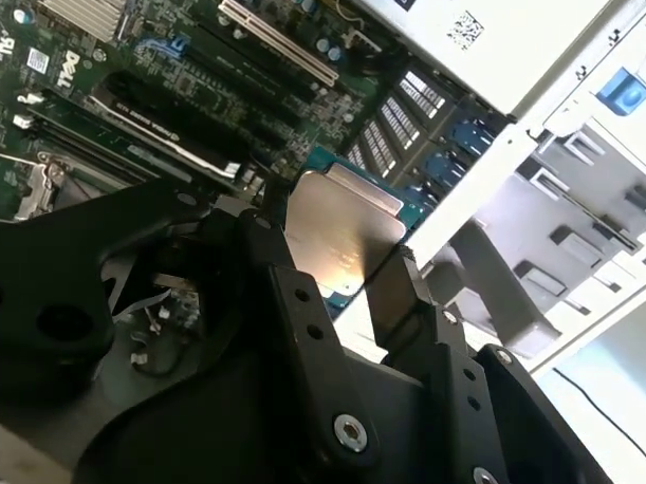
larger camera distance point x=555, y=436 or point x=454, y=103 - Point x=454, y=103
point x=12, y=138 range from camera - 0.308 m
depth at point x=532, y=286 - 0.426 m
point x=555, y=276 depth from viewpoint - 0.424 m
